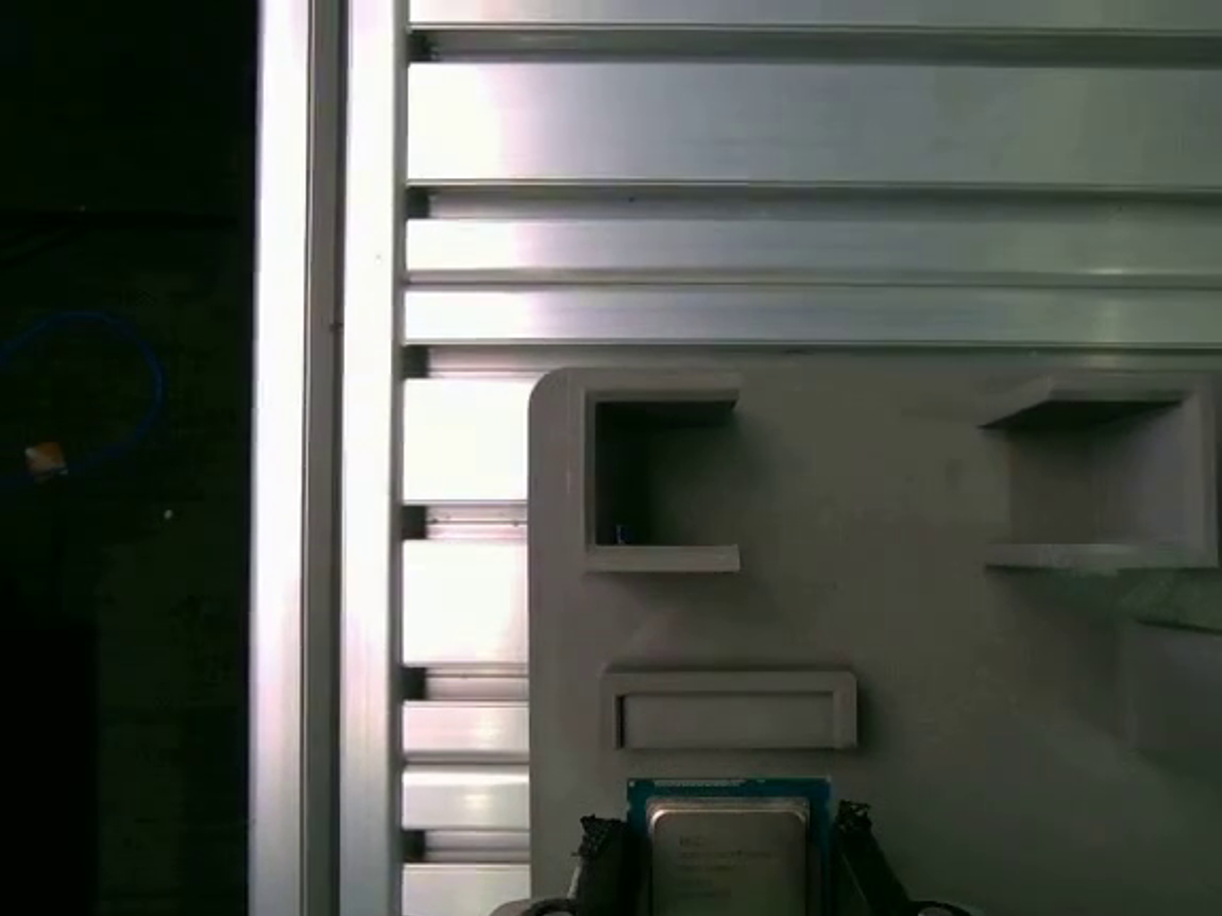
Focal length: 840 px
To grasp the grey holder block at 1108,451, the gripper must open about 5 cm.
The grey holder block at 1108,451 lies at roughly 19 cm from the camera.
